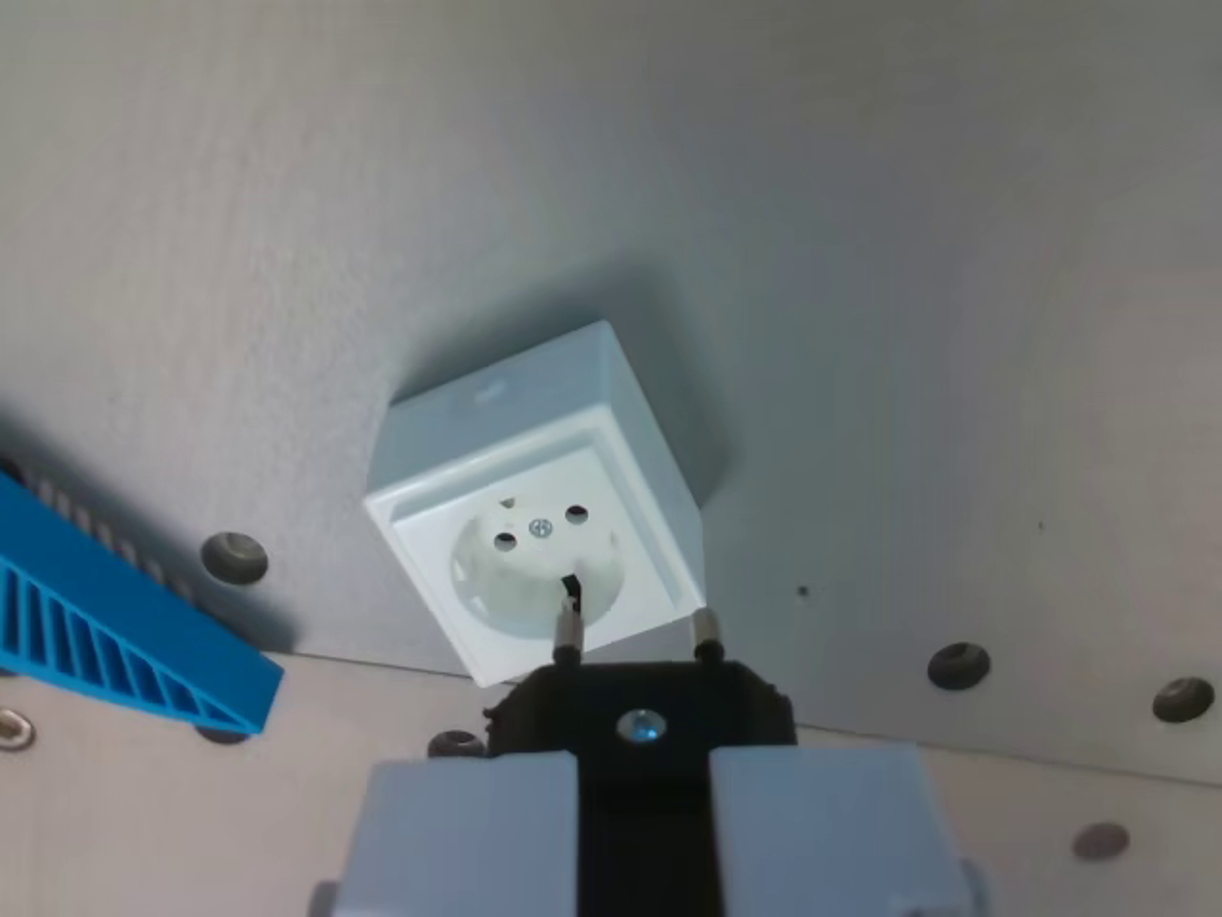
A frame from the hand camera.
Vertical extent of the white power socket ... 49 mm
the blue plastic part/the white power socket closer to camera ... The white power socket
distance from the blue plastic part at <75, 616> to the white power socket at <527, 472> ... 128 mm
